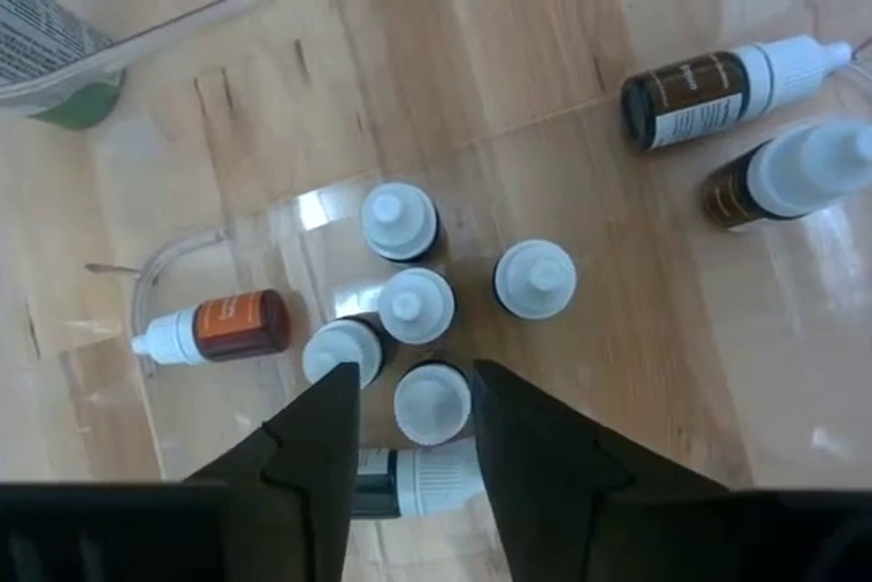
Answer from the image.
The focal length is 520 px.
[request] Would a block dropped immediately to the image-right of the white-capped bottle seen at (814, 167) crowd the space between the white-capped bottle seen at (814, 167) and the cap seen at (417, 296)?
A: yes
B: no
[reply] B
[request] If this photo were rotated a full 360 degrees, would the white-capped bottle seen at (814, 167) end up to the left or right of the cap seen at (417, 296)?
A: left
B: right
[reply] B
